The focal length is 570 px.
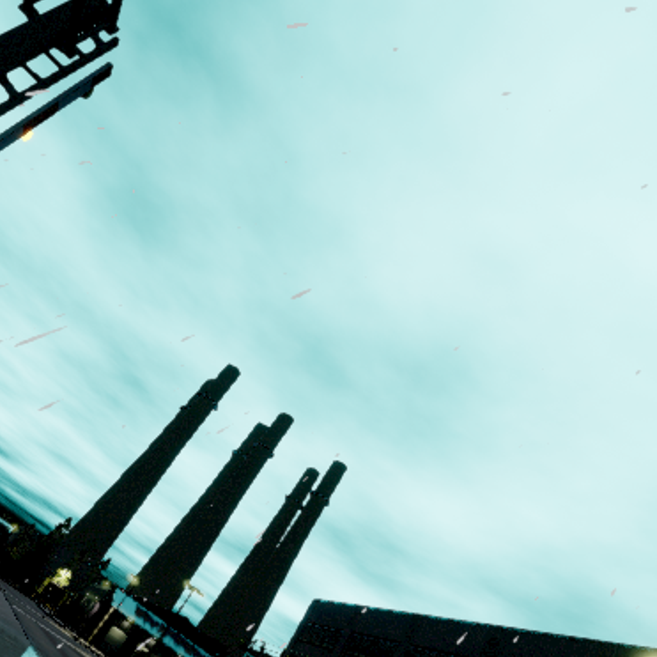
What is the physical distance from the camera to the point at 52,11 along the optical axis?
916 cm

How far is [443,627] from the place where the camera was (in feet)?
127

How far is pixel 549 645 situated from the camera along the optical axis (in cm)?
3152

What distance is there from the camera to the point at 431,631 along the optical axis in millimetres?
39479

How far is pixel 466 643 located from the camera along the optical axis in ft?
119

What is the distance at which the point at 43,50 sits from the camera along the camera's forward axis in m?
9.04

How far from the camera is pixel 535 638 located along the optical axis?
3260cm
